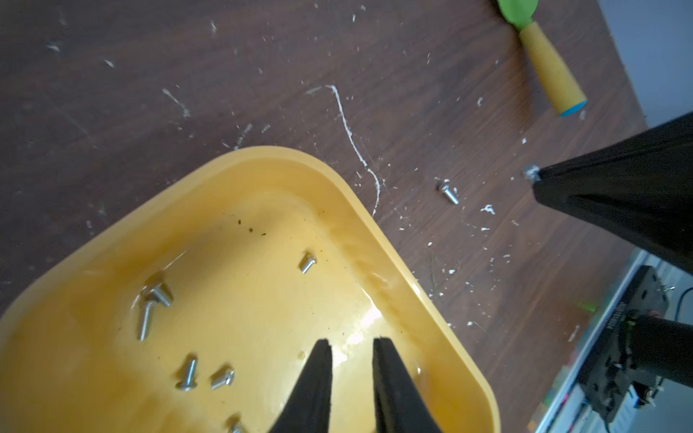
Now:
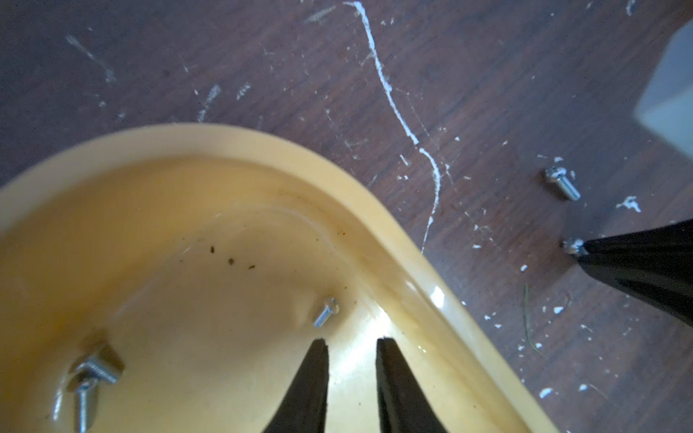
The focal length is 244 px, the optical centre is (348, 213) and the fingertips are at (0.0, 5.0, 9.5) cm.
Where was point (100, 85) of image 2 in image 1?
[179, 118]
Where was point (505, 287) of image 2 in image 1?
[419, 255]
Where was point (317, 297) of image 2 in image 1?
[304, 255]
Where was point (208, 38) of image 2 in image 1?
[247, 97]
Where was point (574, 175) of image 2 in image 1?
[456, 190]
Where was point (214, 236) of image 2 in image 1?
[240, 213]
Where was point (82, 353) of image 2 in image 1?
[148, 285]
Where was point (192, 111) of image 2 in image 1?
[234, 137]
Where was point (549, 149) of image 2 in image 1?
[441, 174]
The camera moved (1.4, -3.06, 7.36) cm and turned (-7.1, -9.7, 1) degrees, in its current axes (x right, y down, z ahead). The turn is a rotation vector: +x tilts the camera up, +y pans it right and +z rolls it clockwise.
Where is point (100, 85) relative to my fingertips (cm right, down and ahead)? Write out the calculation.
Match in image 1: (179, 118)
Lens distortion: small
With the camera's turn undone = (179, 118) rotated by (7.1, 9.7, -1) degrees = (225, 95)
Disparity in x = 225 - 100 = 125 px
Pixels from centre = 225 - 348 = -123 px
Depth = (focal length * move right - pixels from centre * move ahead) / disparity = (244 * 1.4 - (-123) * 7.36) / 125 = (341.6 - (-905.28)) / 125 = 1246.88 / 125 = 10.0 cm
Right of the camera: about -10.3 cm
Down from the camera: about -4.9 cm
From the fingertips = (right, down, depth) - fingertips = (-10.3, -4.9, 10.0) - (0.0, 5.0, 9.5) = (-10.3, -9.9, 0.5) cm
Would the fingertips close on that exact spot? no
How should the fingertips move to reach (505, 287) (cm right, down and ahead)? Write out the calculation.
Match in image 1: (419, 255)
Lens distortion: small
With the camera's turn undone = (419, 255) rotated by (7.1, 9.7, -1) degrees = (466, 224)
Disparity in y = 224 - 287 = -63 px
Pixels from centre = 224 - 213 = 11 px
Depth = (focal length * move down - pixels from centre * move ahead) / disparity = (244 * (-3.06) - 11 * 7.36) / (-63) = (-746.64 - 80.96) / (-63) = -827.6 / (-63) = 13.1 cm
Right of the camera: about 8.4 cm
Down from the camera: about 3.7 cm
From the fingertips = (right, down, depth) - fingertips = (8.4, 3.7, 13.1) - (0.0, 5.0, 9.5) = (8.4, -1.3, 3.6) cm
Would the fingertips close on that exact spot? no
